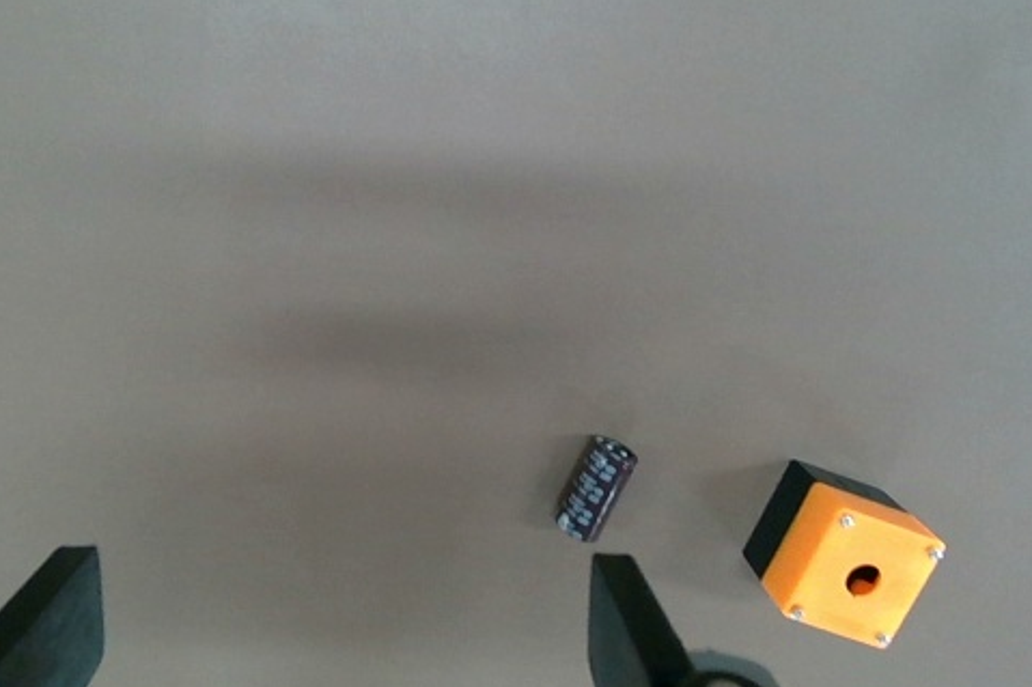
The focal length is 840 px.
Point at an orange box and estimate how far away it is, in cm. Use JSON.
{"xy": [847, 552], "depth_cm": 48.7}
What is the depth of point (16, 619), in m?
0.122
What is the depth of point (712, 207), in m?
0.497
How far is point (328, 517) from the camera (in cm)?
54.6
